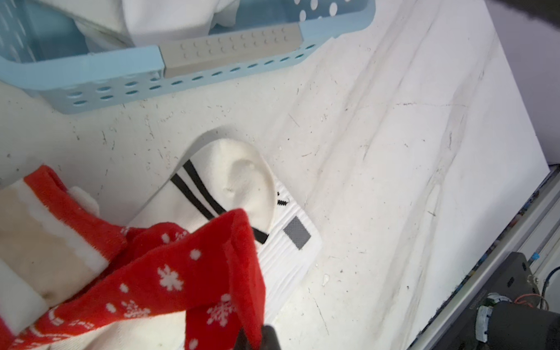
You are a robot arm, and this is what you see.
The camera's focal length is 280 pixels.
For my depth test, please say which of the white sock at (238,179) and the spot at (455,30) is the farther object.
The spot at (455,30)
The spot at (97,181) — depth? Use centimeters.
Around 18 centimeters
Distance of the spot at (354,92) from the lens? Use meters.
Around 0.29 meters
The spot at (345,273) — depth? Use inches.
Around 10 inches
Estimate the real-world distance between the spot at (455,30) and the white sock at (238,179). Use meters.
Around 0.35 meters
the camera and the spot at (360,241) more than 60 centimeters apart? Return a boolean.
False
